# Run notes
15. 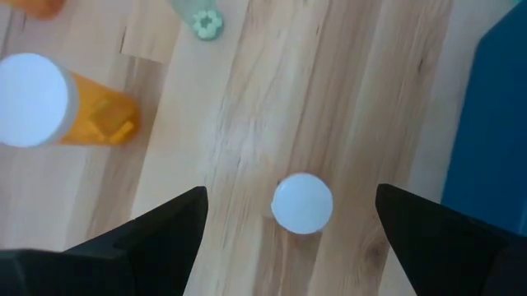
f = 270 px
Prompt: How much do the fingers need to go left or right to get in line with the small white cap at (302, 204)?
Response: 5mm to the right

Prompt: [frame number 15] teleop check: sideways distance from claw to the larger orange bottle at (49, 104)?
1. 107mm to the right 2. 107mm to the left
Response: 2

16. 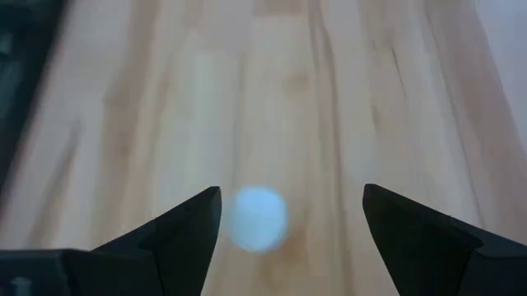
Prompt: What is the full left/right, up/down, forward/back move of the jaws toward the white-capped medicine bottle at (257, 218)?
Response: 14mm to the left, 9mm down and 3mm back

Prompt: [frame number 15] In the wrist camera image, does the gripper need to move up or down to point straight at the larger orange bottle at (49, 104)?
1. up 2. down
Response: 1

